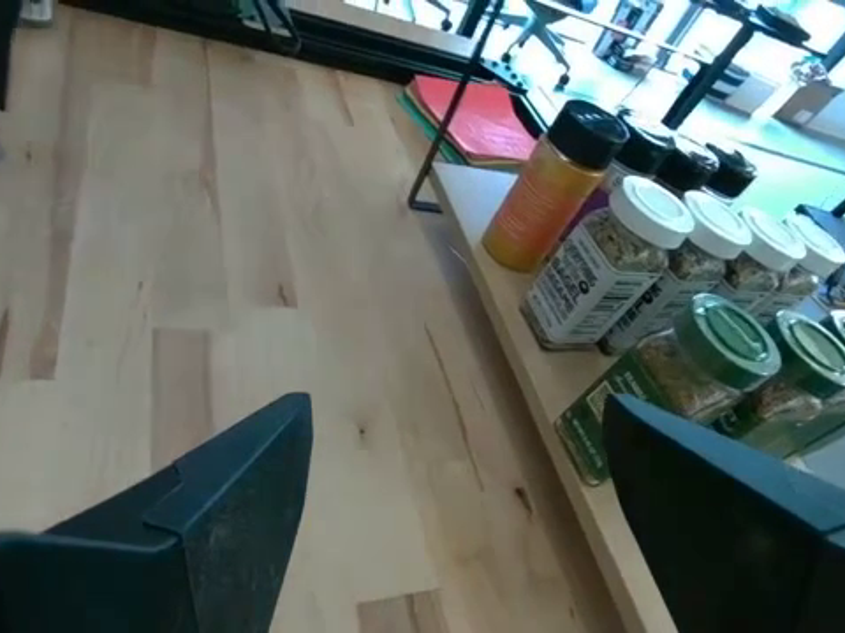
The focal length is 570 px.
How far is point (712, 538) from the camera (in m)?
0.075
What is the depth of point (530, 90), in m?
0.727
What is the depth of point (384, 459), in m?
0.319
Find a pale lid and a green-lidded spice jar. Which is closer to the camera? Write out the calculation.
Pale lid: pixel (648, 210), depth ~ 29.6 cm
Green-lidded spice jar: pixel (699, 363), depth ~ 24.6 cm
Compare the depths: 24.6 < 29.6
Closer to the camera: green-lidded spice jar
